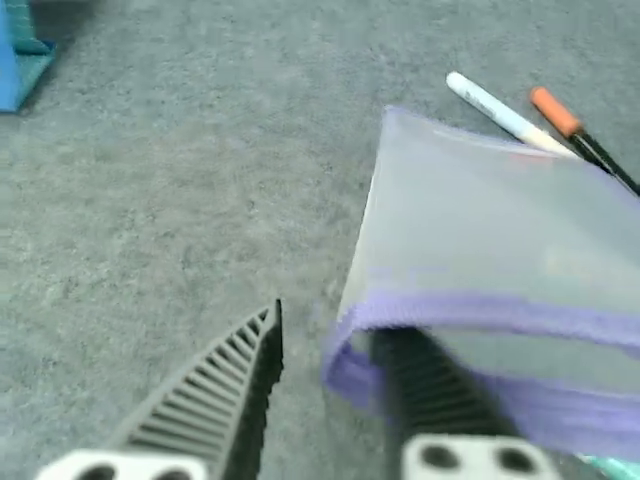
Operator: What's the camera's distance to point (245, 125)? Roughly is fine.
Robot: 32 centimetres, roughly.
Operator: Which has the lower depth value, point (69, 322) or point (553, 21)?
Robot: The closer one is point (69, 322).
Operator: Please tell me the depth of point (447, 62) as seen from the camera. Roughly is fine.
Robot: I'd say 34 centimetres.
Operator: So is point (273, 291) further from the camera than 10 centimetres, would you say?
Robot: yes
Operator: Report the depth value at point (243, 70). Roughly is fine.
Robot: Approximately 35 centimetres.
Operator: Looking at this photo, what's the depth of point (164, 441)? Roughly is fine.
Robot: Around 8 centimetres.
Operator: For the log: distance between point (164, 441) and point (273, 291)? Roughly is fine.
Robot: I'd say 17 centimetres.
